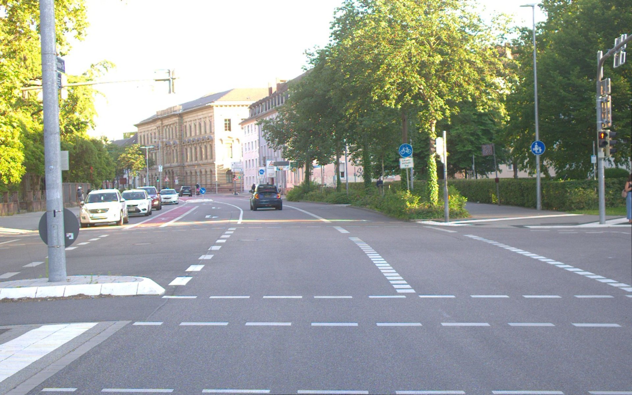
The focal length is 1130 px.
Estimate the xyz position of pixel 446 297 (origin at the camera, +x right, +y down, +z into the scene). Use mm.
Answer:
(1783, 1389, 15115)

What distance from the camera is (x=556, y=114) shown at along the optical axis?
158ft

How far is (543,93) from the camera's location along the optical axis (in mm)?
51734

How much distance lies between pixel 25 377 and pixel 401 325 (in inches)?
184

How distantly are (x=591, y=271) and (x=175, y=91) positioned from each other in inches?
982

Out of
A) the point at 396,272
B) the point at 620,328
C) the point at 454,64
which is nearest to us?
the point at 620,328

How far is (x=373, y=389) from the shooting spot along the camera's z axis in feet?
27.5

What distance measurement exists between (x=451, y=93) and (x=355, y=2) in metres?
9.45

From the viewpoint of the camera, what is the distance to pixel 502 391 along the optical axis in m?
8.29

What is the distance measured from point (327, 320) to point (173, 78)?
3006 cm

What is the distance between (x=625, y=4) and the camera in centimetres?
4867

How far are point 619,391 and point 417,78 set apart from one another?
33058 millimetres

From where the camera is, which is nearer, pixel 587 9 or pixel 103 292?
pixel 103 292

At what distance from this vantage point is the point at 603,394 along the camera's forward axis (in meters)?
8.21

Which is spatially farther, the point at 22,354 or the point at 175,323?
the point at 175,323

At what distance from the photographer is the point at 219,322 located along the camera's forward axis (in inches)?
487

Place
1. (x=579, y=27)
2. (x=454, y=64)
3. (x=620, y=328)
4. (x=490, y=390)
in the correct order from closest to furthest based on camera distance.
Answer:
1. (x=490, y=390)
2. (x=620, y=328)
3. (x=454, y=64)
4. (x=579, y=27)

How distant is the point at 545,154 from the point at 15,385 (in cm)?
4048

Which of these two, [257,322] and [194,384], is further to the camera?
[257,322]

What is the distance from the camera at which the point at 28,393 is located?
818 cm

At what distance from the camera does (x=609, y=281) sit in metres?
17.4

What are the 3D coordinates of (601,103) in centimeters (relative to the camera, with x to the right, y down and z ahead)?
(1148, -359, 4503)

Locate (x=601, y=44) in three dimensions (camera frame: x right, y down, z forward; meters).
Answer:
(12.04, -6.16, 47.14)
